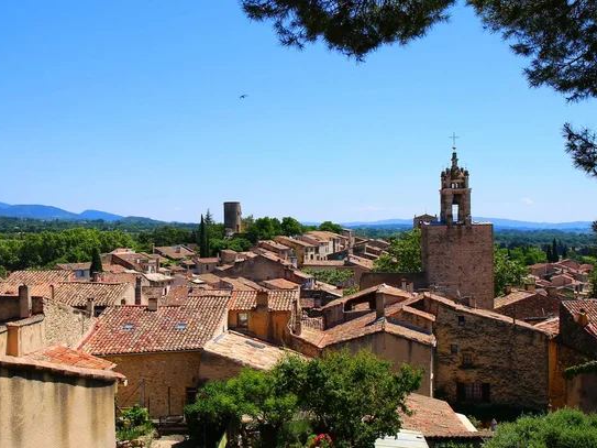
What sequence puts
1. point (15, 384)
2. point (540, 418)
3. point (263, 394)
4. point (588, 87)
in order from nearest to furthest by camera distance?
point (15, 384)
point (588, 87)
point (263, 394)
point (540, 418)

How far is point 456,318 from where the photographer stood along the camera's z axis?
27.1 meters

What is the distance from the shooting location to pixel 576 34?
31.8ft

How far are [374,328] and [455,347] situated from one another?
5071 mm

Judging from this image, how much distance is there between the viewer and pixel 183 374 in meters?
20.4

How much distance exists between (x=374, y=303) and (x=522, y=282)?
94.2 ft

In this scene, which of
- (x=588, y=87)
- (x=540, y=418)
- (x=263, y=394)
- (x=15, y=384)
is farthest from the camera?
(x=540, y=418)

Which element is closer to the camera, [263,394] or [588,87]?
[588,87]

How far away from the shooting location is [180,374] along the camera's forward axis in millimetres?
20396

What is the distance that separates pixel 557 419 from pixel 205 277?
170 feet

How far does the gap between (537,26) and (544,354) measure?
777 inches

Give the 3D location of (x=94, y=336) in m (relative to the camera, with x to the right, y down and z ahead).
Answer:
(-6.71, 3.68, 22.01)

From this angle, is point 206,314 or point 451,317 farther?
point 451,317

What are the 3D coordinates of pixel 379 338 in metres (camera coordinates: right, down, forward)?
(2.83, 3.98, 23.27)

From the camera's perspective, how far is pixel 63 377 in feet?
25.2

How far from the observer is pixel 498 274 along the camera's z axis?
50070mm

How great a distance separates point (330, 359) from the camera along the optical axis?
55.9 ft

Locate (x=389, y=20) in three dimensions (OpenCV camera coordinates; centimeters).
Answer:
(139, -310, 1020)

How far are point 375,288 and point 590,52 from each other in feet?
81.1

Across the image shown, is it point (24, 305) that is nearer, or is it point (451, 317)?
point (24, 305)

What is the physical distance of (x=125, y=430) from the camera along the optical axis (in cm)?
1551

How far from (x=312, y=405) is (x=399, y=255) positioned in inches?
1617

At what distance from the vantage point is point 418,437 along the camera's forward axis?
56.7 ft
